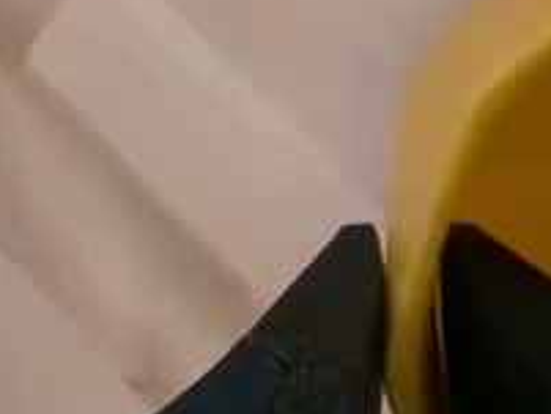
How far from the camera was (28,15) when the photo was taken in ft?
0.79

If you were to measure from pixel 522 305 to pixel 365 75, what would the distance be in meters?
0.13

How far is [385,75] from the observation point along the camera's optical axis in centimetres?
20.6

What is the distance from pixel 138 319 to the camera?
25.4cm

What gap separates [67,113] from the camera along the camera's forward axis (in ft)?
0.80

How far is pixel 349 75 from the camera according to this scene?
0.21m

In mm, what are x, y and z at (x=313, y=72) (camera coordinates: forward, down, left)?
(213, -33, -9)

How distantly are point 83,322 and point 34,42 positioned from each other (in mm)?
80

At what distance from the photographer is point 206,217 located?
0.776 feet

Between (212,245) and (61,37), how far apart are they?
6.9 cm

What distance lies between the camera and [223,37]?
0.22 m

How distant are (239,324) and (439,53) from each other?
9.3cm

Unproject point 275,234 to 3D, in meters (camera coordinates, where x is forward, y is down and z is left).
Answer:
(0.230, 0.006, 0.000)

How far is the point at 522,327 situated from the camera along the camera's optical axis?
0.257 feet

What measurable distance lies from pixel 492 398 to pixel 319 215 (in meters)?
0.14

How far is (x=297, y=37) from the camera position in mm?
212

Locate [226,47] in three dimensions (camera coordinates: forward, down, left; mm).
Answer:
(221, -40, 12)
